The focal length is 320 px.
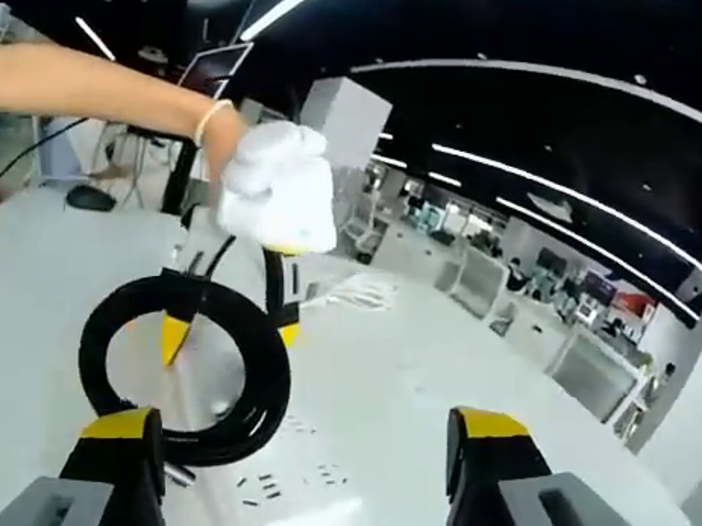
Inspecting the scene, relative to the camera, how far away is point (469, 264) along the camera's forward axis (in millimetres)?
2332

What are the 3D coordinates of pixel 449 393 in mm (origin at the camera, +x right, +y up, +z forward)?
(141, -177, 404)

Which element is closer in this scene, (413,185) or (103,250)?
(103,250)

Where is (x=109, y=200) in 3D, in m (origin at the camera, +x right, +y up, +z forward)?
(-0.430, 0.119, 0.453)

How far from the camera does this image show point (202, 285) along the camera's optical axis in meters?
0.12

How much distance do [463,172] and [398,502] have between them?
5499 millimetres

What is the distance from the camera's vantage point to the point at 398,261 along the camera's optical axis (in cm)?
303.5

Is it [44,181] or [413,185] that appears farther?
[413,185]

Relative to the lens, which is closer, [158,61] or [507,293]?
[507,293]

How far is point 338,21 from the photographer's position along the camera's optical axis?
3.05 m

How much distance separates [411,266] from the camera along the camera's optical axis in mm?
2892

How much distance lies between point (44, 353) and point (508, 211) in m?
5.52

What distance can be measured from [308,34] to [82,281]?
4.57 meters

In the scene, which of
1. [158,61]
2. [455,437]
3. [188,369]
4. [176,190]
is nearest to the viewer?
[455,437]

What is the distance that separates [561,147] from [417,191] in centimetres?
250.1

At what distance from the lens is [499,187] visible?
15.729 ft

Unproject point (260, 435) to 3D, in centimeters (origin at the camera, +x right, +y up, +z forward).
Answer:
(-4.2, -8.3, 13.4)

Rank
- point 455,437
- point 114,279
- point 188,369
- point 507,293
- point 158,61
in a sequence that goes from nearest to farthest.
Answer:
point 455,437, point 188,369, point 114,279, point 507,293, point 158,61

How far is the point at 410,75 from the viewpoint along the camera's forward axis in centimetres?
374.2

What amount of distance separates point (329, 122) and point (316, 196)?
4.54 m

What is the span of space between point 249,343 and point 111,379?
0.15 metres

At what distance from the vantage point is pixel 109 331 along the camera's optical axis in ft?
0.34

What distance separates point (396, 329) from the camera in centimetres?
53.7
